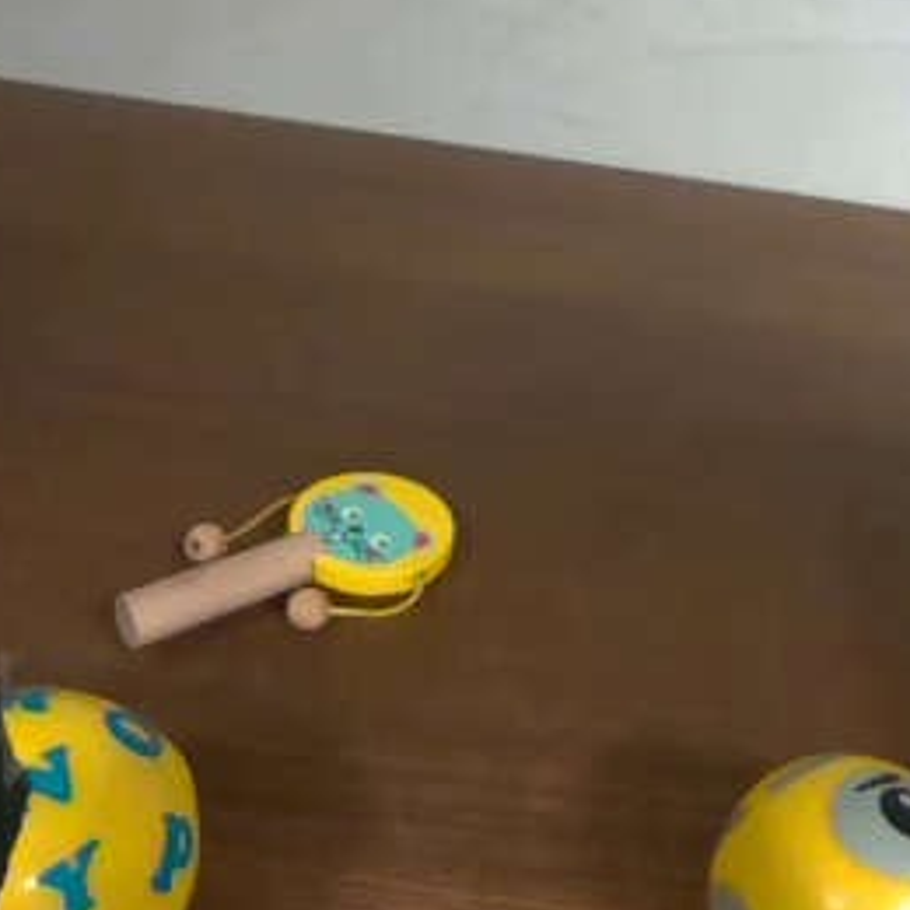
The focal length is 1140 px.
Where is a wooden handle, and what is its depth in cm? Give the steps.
Pixel: (208, 589)
Edges: (121, 623), (319, 554)
Apparent span = √((319 - 121)² + (623 - 554)²) = 210 px
Physical span ≈ 5.6 cm
Depth = focal length × physical span / apparent span = 1140 × 5.6 / 210 = 30.4 cm
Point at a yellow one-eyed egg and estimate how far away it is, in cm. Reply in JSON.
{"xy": [848, 862], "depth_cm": 21.5}
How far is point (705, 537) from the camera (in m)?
0.375
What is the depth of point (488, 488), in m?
0.383
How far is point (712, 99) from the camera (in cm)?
60.8
